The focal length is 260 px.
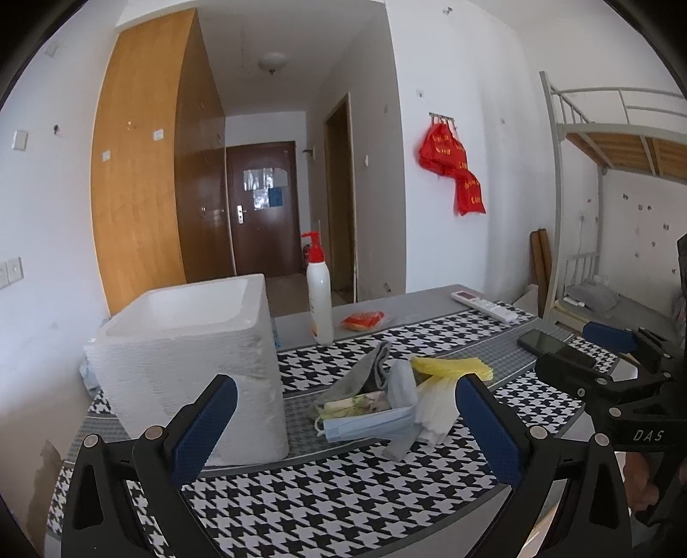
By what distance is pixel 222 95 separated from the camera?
2183 millimetres

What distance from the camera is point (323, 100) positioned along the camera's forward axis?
96.27 inches

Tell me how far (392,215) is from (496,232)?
2.754 feet

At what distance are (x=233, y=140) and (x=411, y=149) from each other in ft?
9.83

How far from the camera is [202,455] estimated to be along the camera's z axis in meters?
0.07

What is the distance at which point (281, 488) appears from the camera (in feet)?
0.67

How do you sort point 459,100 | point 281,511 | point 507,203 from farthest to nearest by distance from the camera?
1. point 507,203
2. point 459,100
3. point 281,511

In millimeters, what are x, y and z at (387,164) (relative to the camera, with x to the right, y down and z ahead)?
(268, -850, 1511)

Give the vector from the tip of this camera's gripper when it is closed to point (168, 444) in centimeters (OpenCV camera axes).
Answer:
(-5.4, 1.0, -7.2)

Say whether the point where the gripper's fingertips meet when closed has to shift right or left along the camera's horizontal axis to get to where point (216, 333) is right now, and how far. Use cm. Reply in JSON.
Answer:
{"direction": "left", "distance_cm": 9.4}

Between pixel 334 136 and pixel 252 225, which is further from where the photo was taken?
pixel 252 225

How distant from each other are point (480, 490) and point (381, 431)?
0.12 metres

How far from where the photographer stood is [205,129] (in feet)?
5.61

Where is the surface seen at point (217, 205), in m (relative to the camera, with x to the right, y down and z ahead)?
(-1.401, -1.012, 2.515)

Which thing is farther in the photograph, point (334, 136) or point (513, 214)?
point (334, 136)

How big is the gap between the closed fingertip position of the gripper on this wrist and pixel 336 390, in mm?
237

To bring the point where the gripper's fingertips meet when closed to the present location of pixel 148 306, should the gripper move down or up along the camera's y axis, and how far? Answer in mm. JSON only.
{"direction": "up", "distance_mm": 25}

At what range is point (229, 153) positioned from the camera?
3.11 metres

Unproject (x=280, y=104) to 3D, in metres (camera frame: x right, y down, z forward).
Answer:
(-0.900, -2.683, 2.862)

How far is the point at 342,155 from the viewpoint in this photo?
257.0 centimetres

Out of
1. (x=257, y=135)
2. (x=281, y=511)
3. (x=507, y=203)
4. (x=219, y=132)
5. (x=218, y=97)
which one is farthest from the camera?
(x=257, y=135)

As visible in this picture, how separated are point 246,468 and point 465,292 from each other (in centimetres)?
62.6

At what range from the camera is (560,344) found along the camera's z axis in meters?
0.37

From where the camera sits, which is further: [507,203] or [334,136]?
[334,136]

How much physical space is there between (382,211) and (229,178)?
8.834ft

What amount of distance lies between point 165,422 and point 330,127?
2982mm

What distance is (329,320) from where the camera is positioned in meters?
0.46
